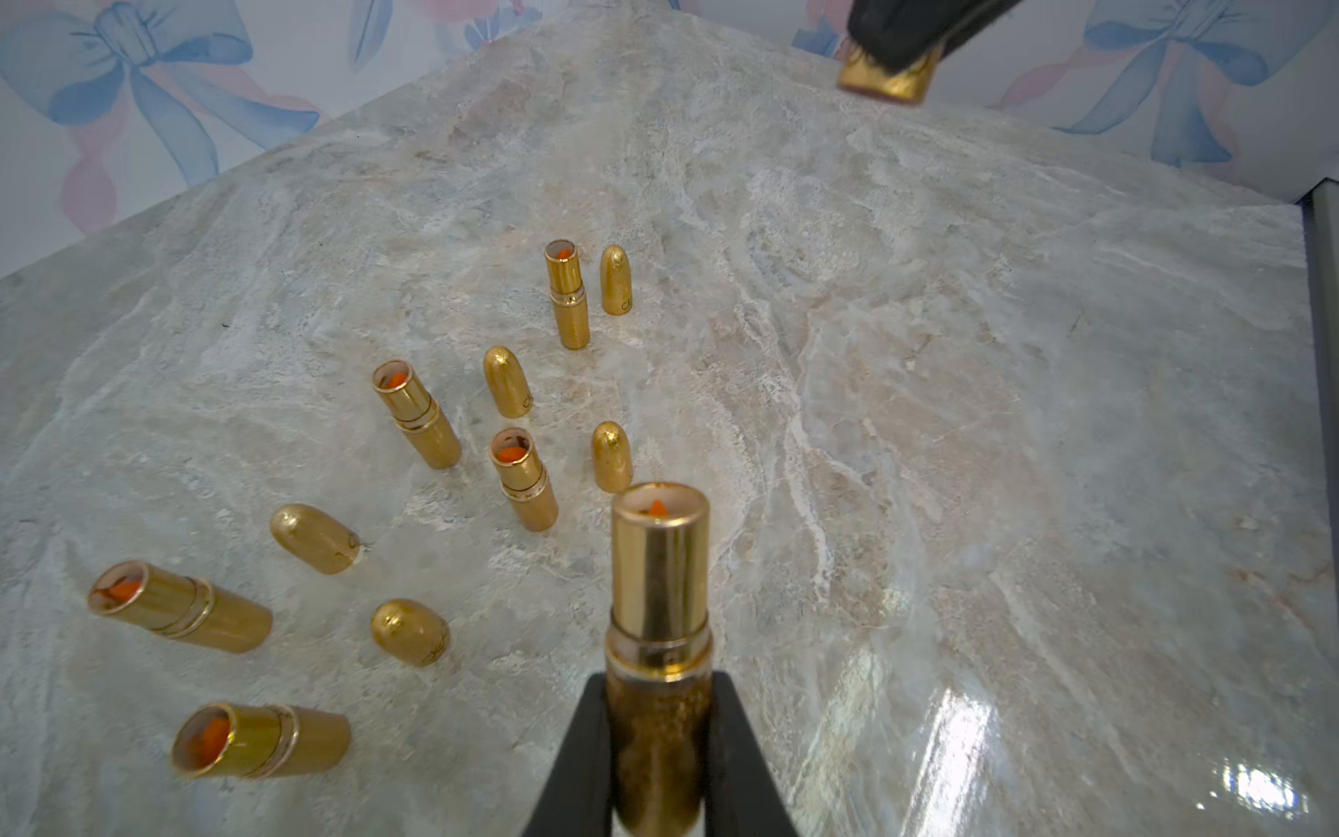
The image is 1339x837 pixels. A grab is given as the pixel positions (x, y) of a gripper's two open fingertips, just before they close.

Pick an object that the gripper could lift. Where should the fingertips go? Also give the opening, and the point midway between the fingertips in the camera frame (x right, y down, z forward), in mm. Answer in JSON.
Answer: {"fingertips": [[485, 508], [566, 459]], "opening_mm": 43, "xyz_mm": [-65, 27, 230]}

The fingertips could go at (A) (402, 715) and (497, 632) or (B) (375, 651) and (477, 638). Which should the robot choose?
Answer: B

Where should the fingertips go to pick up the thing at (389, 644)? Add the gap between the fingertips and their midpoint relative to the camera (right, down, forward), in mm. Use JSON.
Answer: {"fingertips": [[398, 695], [454, 589]], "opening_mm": 43, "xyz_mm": [-103, 90, 208]}

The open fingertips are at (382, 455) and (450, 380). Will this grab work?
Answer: Yes

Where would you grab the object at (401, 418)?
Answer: [[380, 443], [457, 392]]

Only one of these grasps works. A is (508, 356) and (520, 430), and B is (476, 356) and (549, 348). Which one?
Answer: A

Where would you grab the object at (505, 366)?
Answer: [[492, 413], [529, 371]]

